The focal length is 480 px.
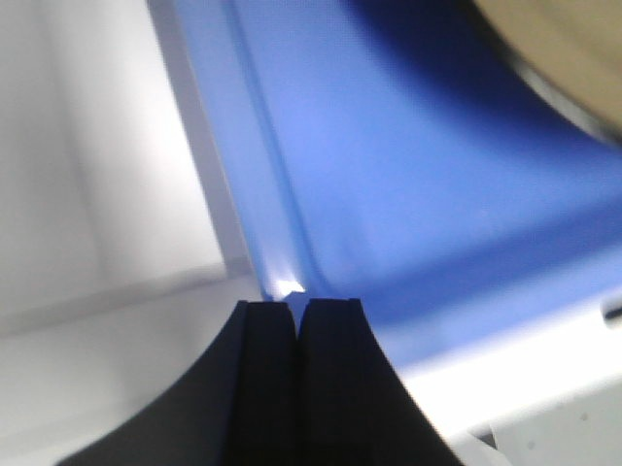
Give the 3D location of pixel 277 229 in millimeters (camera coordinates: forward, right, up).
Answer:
(162, -8, -6)

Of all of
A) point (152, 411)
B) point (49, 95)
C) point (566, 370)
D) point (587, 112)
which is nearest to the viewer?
point (152, 411)

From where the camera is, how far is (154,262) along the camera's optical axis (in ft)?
0.556

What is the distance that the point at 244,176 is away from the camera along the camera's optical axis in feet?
0.532

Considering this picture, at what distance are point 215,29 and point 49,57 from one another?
60 mm

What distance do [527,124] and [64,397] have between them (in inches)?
7.75

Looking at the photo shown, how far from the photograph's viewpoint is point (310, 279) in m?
0.168

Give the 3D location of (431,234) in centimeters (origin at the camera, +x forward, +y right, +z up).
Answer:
(18.2, 5.0, -0.9)

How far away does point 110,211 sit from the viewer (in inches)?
6.64

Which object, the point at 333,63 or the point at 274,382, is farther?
the point at 333,63

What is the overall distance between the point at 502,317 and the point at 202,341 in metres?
0.105

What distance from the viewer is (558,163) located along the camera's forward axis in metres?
0.192

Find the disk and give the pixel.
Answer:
[574, 43]

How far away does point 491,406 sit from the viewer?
19.1 cm

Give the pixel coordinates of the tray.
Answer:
[418, 203]

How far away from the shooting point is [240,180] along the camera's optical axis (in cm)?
16.2

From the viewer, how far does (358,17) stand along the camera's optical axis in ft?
0.611

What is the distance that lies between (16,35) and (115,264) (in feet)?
0.291

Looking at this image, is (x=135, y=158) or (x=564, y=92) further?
(x=135, y=158)
